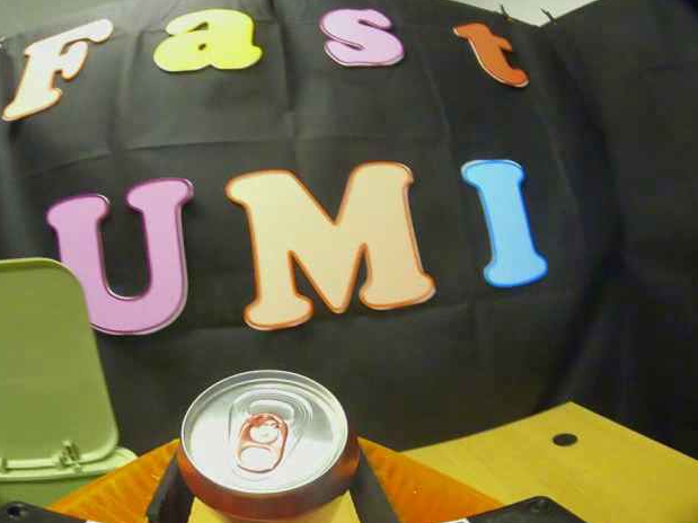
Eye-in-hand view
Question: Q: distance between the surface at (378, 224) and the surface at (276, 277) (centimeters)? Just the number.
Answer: 20.5

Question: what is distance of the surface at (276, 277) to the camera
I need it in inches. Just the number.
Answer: 23.3

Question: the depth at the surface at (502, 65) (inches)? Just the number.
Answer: 28.8

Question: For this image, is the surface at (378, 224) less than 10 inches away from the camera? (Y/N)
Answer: N

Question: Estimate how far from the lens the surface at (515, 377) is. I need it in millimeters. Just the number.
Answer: 664

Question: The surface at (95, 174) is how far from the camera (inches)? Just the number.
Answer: 20.5

